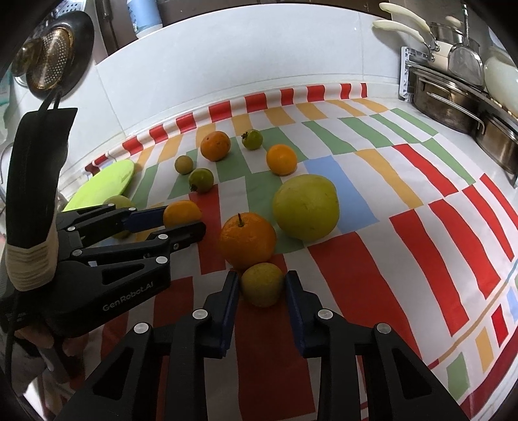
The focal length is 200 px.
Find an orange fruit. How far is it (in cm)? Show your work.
Pixel: (247, 239)
Edges: (220, 249), (274, 229)
Apparent span = √((274 − 220)² + (249 − 229)²) = 58 px
True span ≈ 3.9 cm
Depth = focal length × true span / apparent span = 200 × 3.9 / 58 = 13.4 cm
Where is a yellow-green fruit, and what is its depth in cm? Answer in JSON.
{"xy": [263, 279], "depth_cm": 11.3}
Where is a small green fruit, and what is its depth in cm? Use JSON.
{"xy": [252, 138], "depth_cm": 24.5}
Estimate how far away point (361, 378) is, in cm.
8.2
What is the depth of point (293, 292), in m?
0.094
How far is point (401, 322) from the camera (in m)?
0.096
